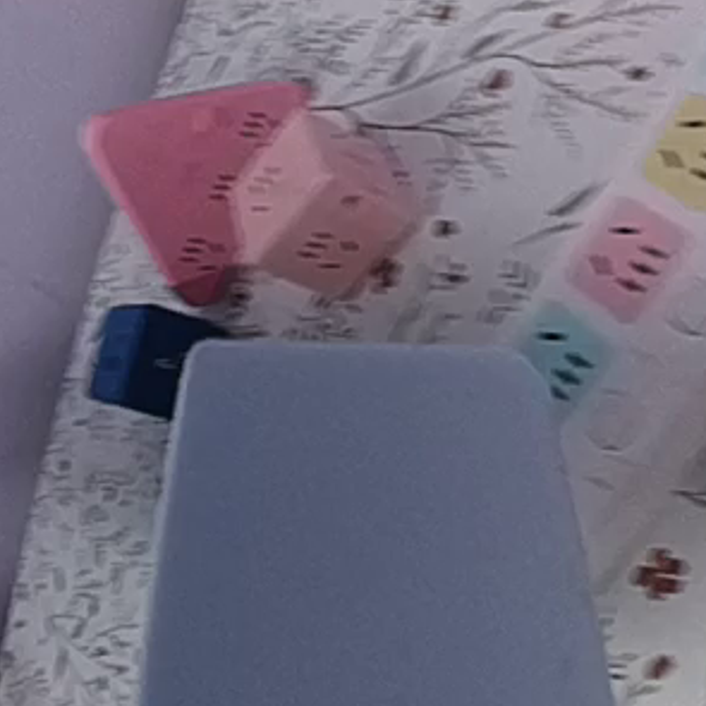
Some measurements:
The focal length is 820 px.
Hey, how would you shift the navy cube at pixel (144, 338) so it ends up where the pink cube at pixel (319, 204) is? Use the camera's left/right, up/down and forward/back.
10.1 centimeters right, 5.7 centimeters up, 8.9 centimeters back
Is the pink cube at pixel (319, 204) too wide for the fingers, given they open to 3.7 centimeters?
Yes
